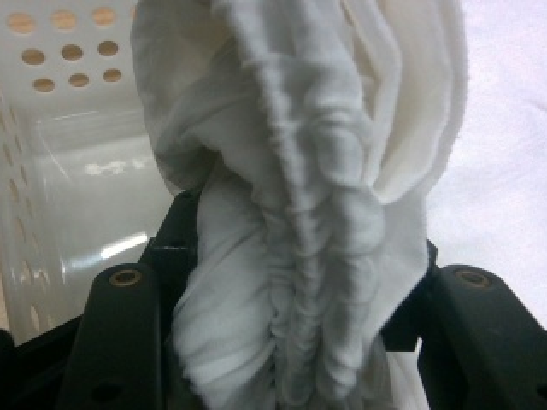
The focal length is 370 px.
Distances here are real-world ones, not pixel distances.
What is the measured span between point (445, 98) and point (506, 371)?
0.140ft

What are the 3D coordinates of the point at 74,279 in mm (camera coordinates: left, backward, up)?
(83, -147, -31)

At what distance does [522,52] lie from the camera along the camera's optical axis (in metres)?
0.287

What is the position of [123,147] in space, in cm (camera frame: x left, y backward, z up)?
(7.4, -17.8, 2.8)

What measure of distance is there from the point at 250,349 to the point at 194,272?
1.8 centimetres

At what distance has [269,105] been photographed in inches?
2.39

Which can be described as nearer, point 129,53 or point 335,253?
point 335,253

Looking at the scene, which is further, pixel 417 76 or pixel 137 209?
pixel 137 209

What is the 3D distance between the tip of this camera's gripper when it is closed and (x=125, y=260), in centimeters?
7.9

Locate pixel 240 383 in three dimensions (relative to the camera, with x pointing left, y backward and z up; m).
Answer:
(0.006, -0.068, -0.033)

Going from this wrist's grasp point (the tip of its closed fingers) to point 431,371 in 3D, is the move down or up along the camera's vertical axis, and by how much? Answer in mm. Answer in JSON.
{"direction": "down", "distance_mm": 23}

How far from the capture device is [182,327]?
69 millimetres

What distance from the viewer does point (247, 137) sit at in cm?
7.0

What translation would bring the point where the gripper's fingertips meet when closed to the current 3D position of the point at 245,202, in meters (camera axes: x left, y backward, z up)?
(0.006, 0.038, 0.008)

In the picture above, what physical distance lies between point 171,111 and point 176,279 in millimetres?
37

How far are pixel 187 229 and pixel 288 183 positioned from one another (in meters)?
0.030

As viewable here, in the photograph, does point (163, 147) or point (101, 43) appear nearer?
point (163, 147)

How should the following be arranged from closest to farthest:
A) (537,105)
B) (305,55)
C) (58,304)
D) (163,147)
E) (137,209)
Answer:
1. (305,55)
2. (163,147)
3. (58,304)
4. (137,209)
5. (537,105)

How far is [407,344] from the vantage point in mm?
79

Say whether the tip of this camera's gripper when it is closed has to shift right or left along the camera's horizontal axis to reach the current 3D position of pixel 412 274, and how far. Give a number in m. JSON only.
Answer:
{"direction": "right", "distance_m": 0.025}

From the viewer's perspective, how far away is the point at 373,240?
0.061 meters

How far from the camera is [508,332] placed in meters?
0.061

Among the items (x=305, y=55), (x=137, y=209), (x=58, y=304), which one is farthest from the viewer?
(x=137, y=209)

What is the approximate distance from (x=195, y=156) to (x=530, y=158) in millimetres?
236

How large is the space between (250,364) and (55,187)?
5.43 inches

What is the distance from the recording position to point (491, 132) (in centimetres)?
24.2

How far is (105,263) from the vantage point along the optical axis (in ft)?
0.503
